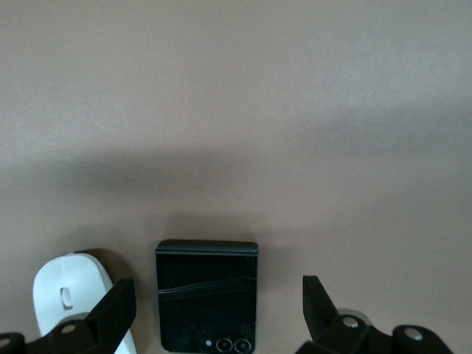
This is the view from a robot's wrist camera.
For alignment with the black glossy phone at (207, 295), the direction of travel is left.
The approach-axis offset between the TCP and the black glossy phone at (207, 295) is 3.5 cm.
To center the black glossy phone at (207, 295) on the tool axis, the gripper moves 1.0 cm to the left and 2.7 cm down.
